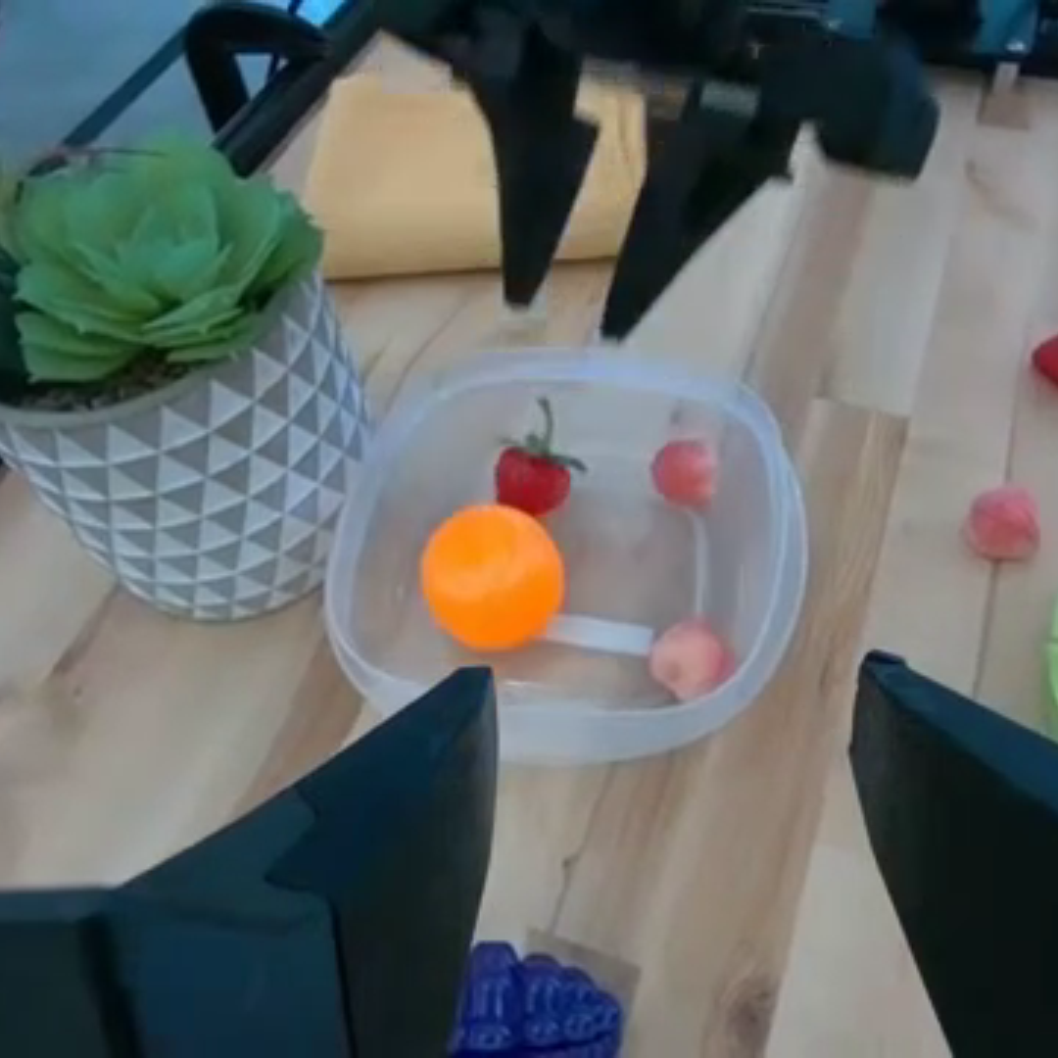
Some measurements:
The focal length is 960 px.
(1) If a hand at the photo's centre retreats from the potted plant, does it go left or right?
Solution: right
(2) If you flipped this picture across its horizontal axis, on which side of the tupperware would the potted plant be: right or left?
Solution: left
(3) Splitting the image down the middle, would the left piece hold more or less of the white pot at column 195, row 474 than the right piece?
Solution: more
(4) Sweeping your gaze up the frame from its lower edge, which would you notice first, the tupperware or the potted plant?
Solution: the tupperware
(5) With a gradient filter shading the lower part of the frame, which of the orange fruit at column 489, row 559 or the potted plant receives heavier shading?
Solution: the orange fruit
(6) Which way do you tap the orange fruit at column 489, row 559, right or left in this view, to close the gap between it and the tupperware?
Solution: right
